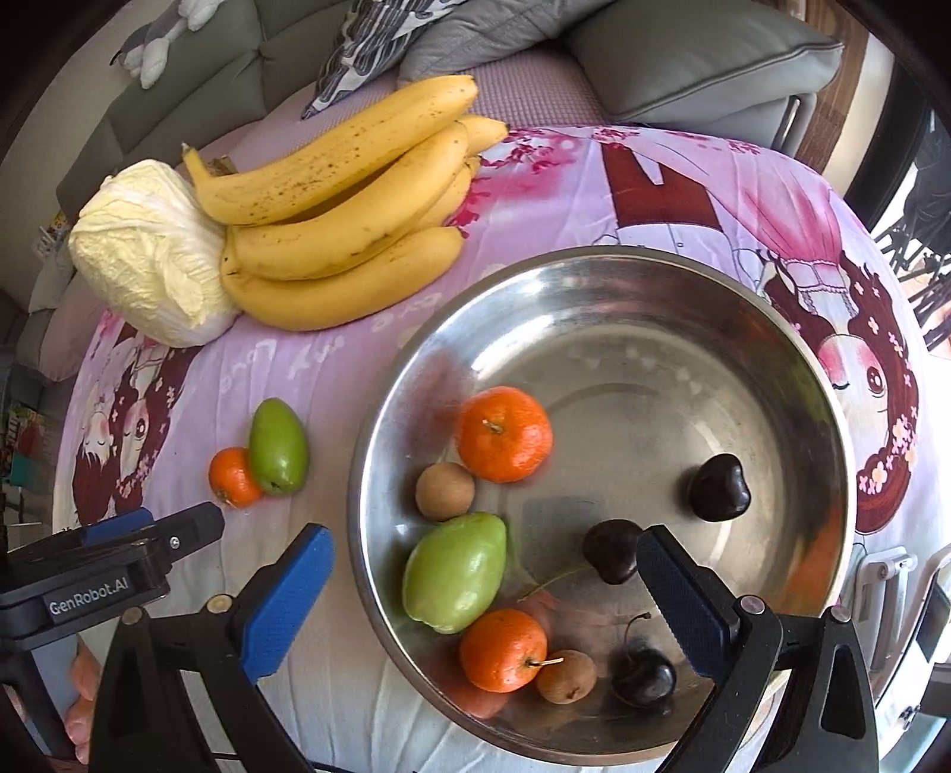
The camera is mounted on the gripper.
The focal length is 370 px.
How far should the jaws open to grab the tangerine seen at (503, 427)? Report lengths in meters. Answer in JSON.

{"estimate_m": 0.039}

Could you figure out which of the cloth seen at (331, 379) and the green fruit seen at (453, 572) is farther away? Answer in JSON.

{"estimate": "cloth"}

